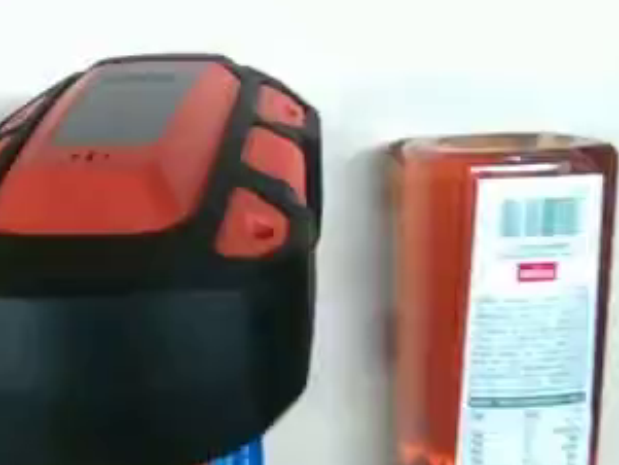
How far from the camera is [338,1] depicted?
288 millimetres

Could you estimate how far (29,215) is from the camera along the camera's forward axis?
94 millimetres

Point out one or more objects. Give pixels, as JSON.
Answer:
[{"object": "red-and-black barcode scanner", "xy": [114, 270]}]

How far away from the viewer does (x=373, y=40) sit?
293 mm

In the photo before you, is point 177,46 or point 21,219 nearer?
point 21,219

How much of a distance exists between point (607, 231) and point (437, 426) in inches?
3.19

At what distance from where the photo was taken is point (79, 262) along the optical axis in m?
0.09

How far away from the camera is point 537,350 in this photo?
261 millimetres

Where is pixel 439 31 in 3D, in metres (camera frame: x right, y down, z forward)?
(0.044, -0.070, 0.296)

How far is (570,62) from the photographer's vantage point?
1.001 ft

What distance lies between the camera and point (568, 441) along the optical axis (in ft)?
0.88

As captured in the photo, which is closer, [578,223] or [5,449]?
[5,449]

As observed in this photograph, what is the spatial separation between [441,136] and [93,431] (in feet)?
0.78

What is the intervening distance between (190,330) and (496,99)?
24.2cm

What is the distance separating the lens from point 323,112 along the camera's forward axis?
29.5 cm

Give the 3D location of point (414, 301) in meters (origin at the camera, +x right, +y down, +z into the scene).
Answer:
(0.035, 0.024, 0.283)

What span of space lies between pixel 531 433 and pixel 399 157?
102mm

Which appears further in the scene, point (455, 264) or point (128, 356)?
point (455, 264)
